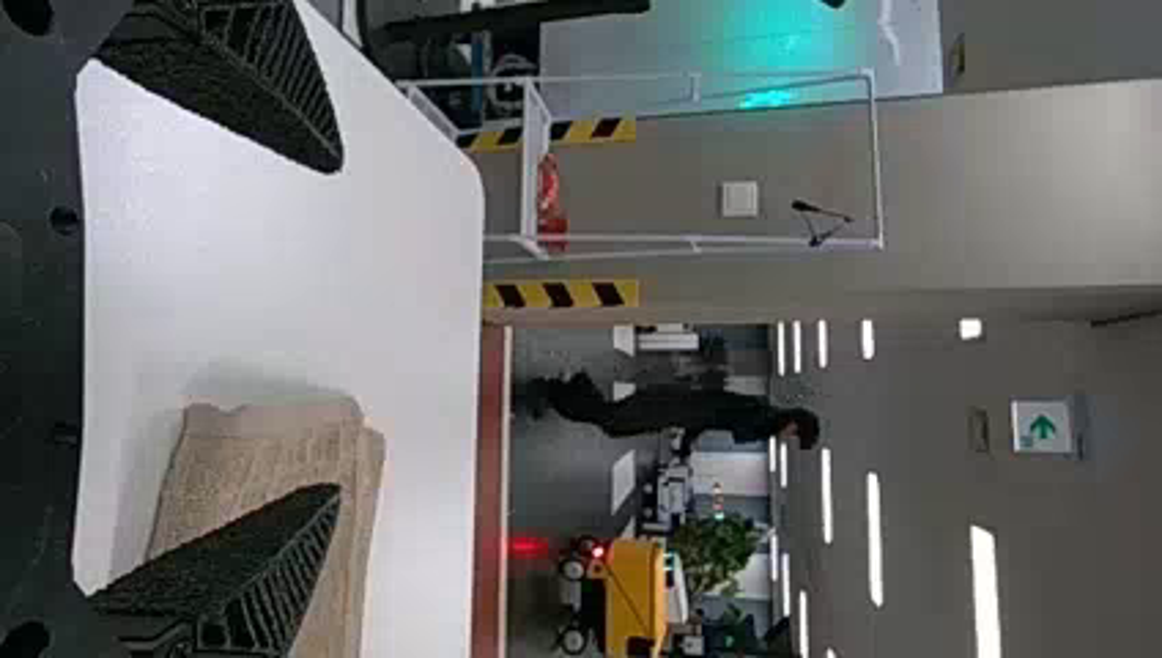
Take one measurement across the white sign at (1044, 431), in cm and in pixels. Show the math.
True size ≈ 22.2 cm
Edges: (1044, 401), (1044, 451)
Size in pixels = 451 - 401 = 50 px
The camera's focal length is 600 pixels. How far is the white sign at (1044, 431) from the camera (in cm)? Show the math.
Distance from the camera = focal length × true size / size in pixels = 600 × 22.2 / 50 = 266.4 cm
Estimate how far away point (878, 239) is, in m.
1.79
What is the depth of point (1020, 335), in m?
3.17
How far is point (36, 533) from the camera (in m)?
0.10
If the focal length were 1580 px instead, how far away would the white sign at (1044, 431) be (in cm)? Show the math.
Distance from the camera = focal length × true size / size in pixels = 1580 × 22.2 / 50 = 701.5 cm
